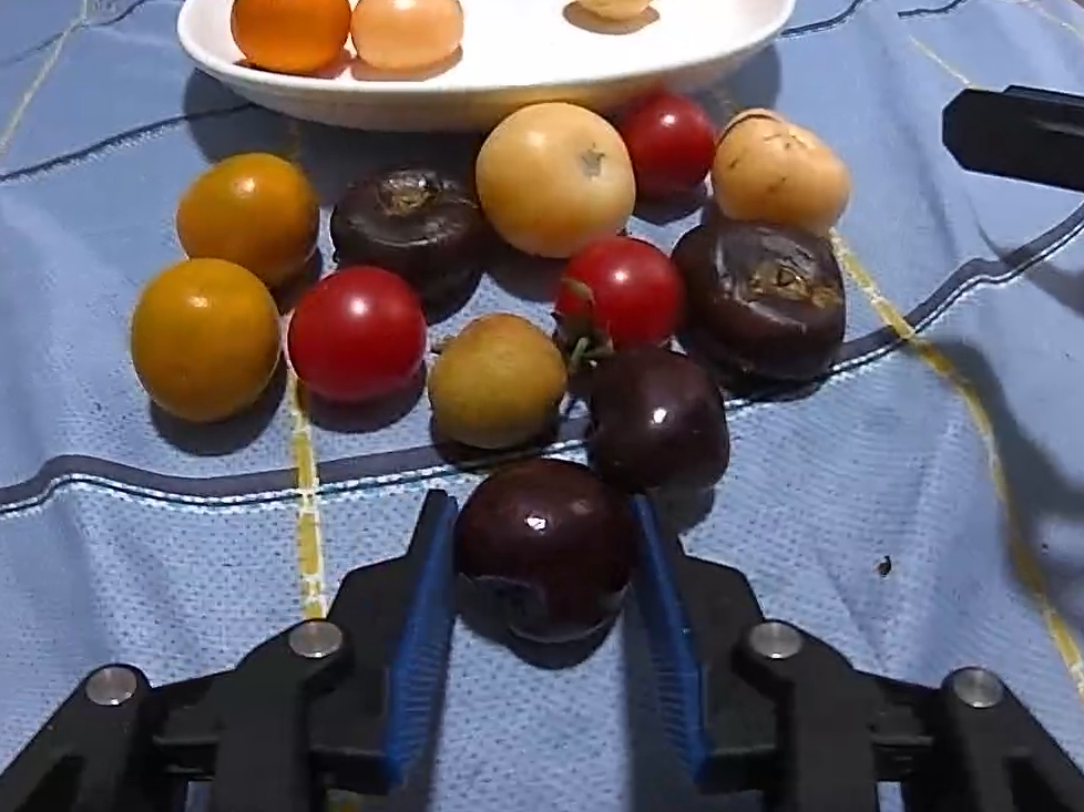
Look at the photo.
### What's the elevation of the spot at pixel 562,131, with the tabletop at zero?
~3.2 cm

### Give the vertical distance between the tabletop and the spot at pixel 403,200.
~1.9 cm

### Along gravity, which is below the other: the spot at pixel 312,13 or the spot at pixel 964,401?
the spot at pixel 964,401

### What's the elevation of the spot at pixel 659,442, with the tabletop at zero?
~1.9 cm

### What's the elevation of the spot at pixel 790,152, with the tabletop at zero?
~2.9 cm

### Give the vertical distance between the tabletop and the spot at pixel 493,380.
~1.8 cm

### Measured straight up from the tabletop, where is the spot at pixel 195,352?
~2.5 cm

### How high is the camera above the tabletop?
~13.1 cm

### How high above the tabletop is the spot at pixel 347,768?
~5.4 cm

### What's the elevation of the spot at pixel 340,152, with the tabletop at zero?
~0.0 cm

